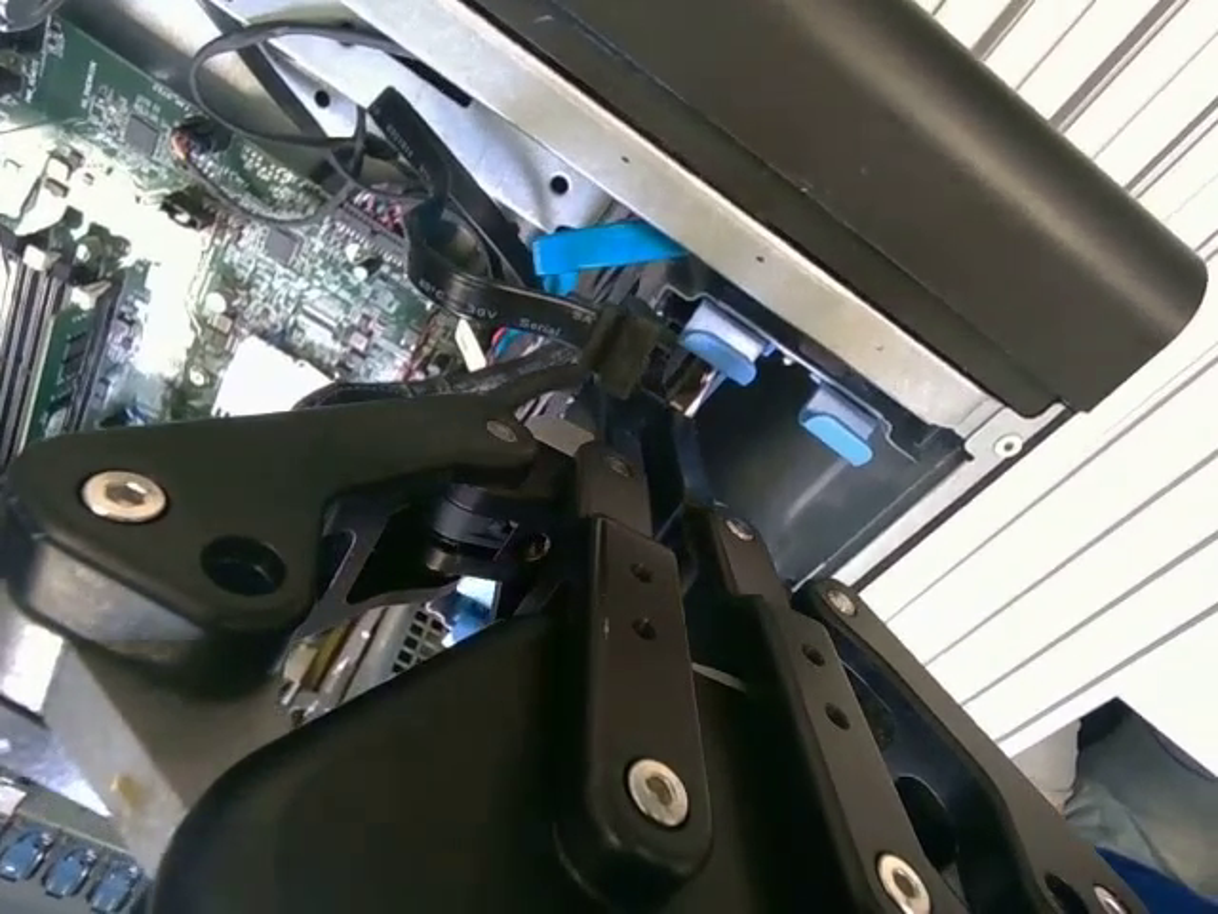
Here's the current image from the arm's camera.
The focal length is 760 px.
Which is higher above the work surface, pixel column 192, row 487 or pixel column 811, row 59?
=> It's pixel column 192, row 487.
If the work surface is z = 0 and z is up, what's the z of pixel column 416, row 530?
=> Its height is 20.9 cm.
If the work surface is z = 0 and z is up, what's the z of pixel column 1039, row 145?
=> Its height is 15.5 cm.
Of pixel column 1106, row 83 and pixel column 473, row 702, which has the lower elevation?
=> Pixel column 1106, row 83 is lower.
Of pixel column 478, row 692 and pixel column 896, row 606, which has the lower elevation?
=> It's pixel column 896, row 606.
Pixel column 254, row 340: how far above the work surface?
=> Its height is 1.7 cm.
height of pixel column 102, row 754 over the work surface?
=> It's 25.5 cm up.
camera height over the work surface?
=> It's 29.1 cm up.
